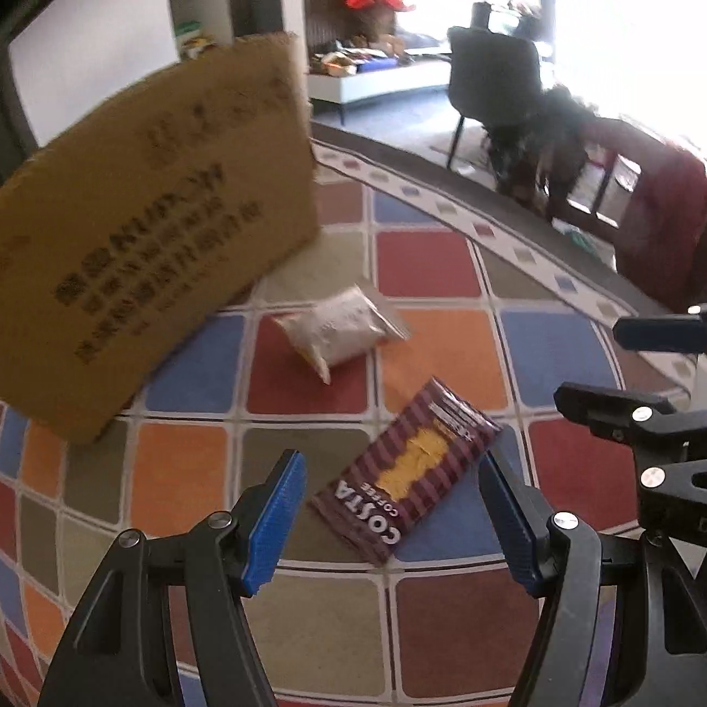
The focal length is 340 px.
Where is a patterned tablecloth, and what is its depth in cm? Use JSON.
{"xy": [178, 479], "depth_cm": 15.0}
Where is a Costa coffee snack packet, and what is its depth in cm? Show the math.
Location: (407, 473)
Endpoints: (373, 440), (439, 501)
Span in the image = √((439 - 373)² + (501 - 440)²) = 90 px
Physical span ≈ 4.2 cm
Depth = focal length · physical span / span in the image = 340 · 4.2 / 90 = 15.9 cm
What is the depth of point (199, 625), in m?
0.041
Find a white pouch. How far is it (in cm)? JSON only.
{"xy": [336, 329], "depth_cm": 16.3}
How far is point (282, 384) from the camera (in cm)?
17.8
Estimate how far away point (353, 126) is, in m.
1.832
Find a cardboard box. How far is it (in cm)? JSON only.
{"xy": [135, 229], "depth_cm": 11.0}
